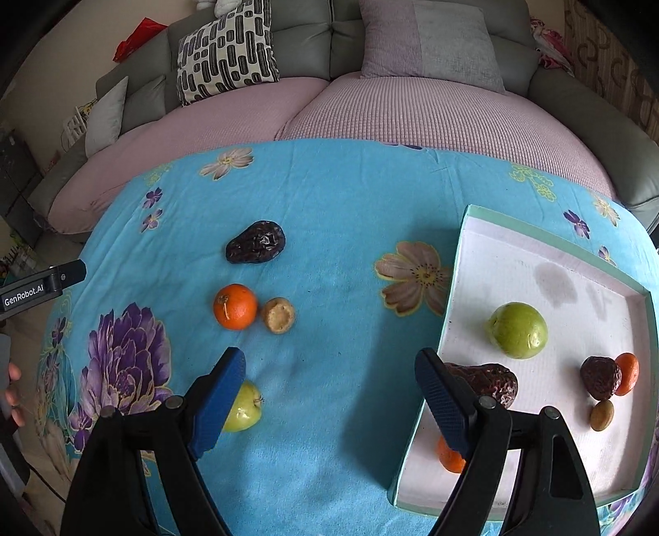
the small tan fruit physical width - 2.4 cm
the dark wrinkled date/the yellow-green apple at (244, 408) closer to camera - the yellow-green apple
Euclidean the white tray at (490, 252)–the small tan fruit at (279, 314) - 19.1 cm
foreground pick, the small tan fruit vs the green apple at (518, 330) - the green apple
